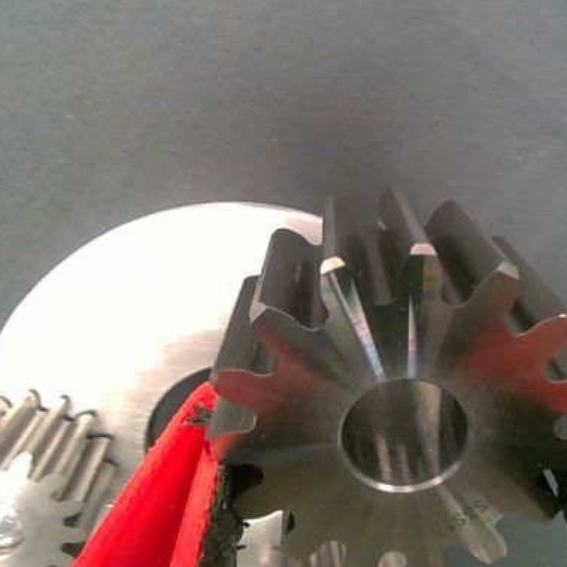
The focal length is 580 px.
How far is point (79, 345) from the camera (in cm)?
15.4
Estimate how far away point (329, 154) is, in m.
0.160
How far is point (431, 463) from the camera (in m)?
0.075
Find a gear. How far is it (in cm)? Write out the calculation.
Position in the image: (402, 420)
Edges: (262, 273), (505, 513)
Size in pixels = sqrt((505 - 262)^2 + (513 - 273)^2) = 342 px
Physical size: about 4.5 cm
Depth = focal length * physical size / size in pixels = 580 * 4.5 / 342 = 7.6 cm
